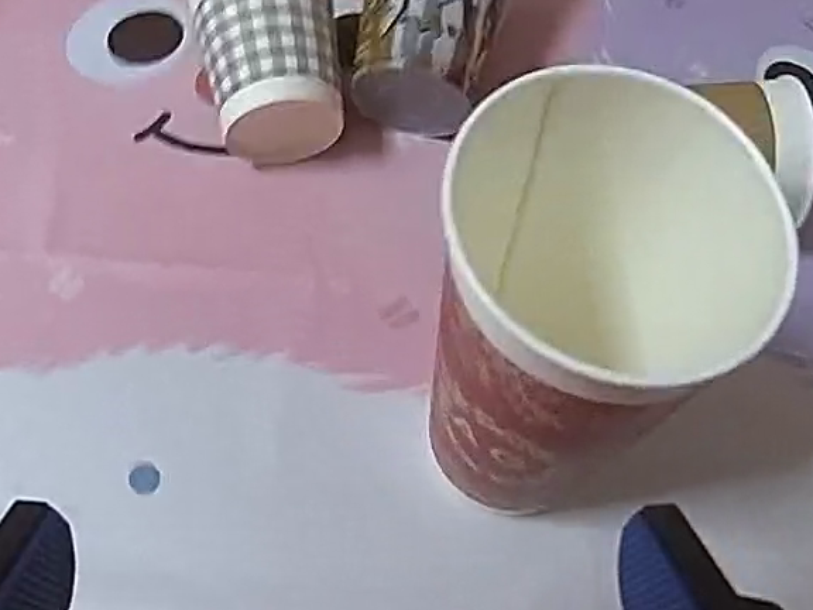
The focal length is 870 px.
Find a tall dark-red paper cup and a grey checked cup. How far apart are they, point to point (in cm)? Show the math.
Tall dark-red paper cup: at (587, 291), depth ≈ 26.5 cm
Grey checked cup: at (263, 54), depth ≈ 37.0 cm
Gap in the image plane ≈ 15.1 cm
Depth gap = 37.0 - 26.5 = 10.5 cm
Straight-line distance = √(gap in the image plane² + depth gap²) = √(15.1² + 10.5²) = 18.4 cm
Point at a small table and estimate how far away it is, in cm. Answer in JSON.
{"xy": [233, 565], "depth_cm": 32.4}
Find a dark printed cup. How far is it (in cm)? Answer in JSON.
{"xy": [435, 3], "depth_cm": 37.8}
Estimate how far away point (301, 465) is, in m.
0.34
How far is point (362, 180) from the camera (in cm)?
41.1
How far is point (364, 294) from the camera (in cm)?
38.2
